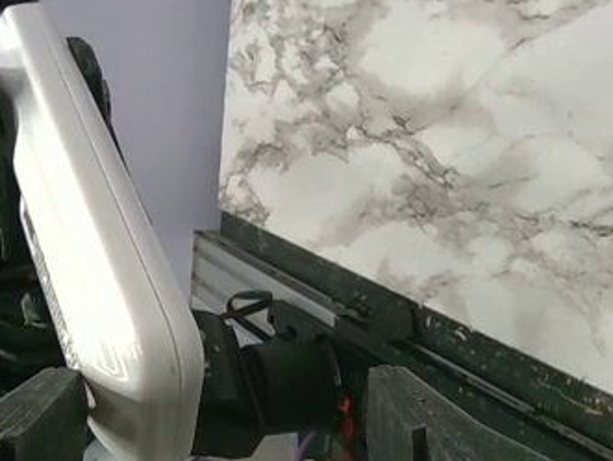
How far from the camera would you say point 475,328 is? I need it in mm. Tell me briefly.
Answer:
The distance from the camera to point 475,328 is 387 mm.
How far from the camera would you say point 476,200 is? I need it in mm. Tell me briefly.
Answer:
The distance from the camera to point 476,200 is 387 mm.
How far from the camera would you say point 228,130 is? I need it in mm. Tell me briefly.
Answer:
The distance from the camera to point 228,130 is 678 mm.
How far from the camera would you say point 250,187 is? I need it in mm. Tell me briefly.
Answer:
The distance from the camera to point 250,187 is 633 mm.
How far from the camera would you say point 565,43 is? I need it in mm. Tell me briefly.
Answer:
The distance from the camera to point 565,43 is 338 mm.
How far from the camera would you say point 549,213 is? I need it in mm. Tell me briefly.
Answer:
The distance from the camera to point 549,213 is 345 mm.
